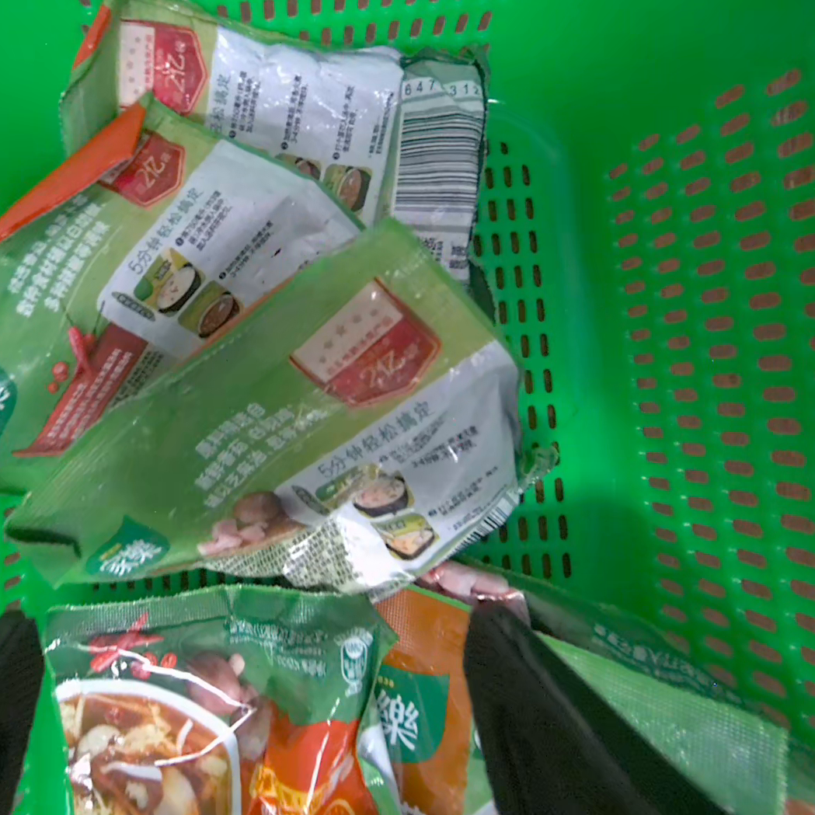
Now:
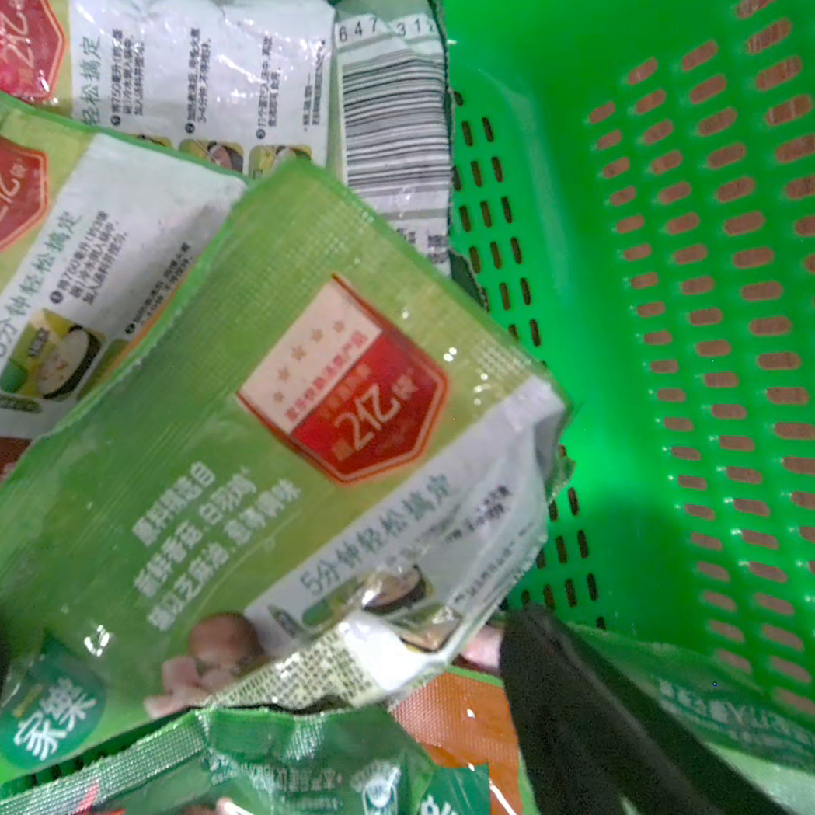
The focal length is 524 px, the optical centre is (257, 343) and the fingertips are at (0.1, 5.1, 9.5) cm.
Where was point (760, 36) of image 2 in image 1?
[729, 124]
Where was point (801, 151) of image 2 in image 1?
[751, 214]
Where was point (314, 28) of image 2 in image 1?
[386, 83]
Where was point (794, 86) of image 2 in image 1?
[748, 164]
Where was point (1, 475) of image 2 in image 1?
[121, 361]
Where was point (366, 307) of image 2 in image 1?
[394, 299]
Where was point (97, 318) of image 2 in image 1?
[202, 261]
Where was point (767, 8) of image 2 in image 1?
[735, 103]
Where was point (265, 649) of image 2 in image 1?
[287, 514]
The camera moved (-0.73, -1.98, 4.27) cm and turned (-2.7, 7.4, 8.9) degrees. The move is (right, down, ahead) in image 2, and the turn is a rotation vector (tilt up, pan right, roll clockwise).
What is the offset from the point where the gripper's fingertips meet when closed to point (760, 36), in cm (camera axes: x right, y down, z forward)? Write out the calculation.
In image 1: (729, 124)
Lens distortion: small
Corrected for the turn = (729, 124) rotated by (2.7, -7.4, -8.9) degrees = (591, 56)
Parallax in x = 591 - 760 = -169 px
Pixels from centre = 591 - 257 = 334 px
Depth = (focal length * move right - pixels from centre * move ahead) / parallax = (524 * (-0.73) - 334 * 4.27) / (-169) = (-382.52 - 1426.18) / (-169) = -1808.7 / (-169) = 10.7 cm
Right of the camera ≈ 10.3 cm
Down from the camera ≈ -5.9 cm
From the fingertips = (right, down, depth) - fingertips = (10.3, -5.9, 10.7) - (0.1, 5.1, 9.5) = (10.2, -11.0, 1.2) cm
Between the fingers? no
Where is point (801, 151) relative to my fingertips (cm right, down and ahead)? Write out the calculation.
In image 1: (751, 214)
Lens distortion: small
Corrected for the turn = (751, 214) rotated by (2.7, -7.4, -8.9) degrees = (618, 138)
Parallax in x = 618 - 801 = -183 px
Pixels from centre = 618 - 257 = 361 px
Depth = (focal length * move right - pixels from centre * move ahead) / parallax = (524 * (-0.73) - 361 * 4.27) / (-183) = (-382.52 - 1541.47) / (-183) = -1923.99 / (-183) = 10.5 cm
Right of the camera ≈ 11.0 cm
Down from the camera ≈ -3.6 cm
From the fingertips = (right, down, depth) - fingertips = (11.0, -3.6, 10.5) - (0.1, 5.1, 9.5) = (10.9, -8.7, 1.0) cm
Between the fingers? no
